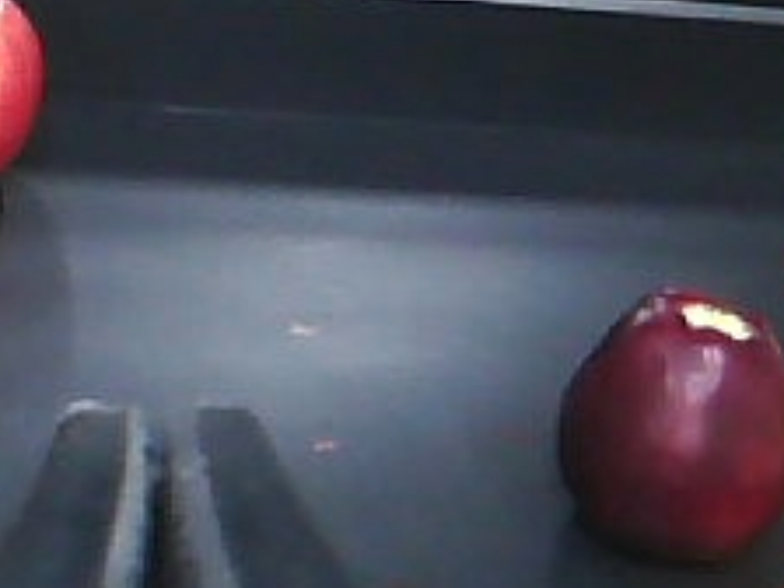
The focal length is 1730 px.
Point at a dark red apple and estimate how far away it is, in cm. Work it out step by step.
Location: (680, 411)
Endpoints: (647, 551), (718, 302)
Span in pixels = √((718 - 647)² + (551 - 302)²) = 259 px
True span ≈ 8.4 cm
Distance from the camera = focal length × true span / span in pixels = 1730 × 8.4 / 259 = 56.1 cm
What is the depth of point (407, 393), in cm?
65.5
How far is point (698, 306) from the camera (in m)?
0.574
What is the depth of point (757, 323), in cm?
57.4
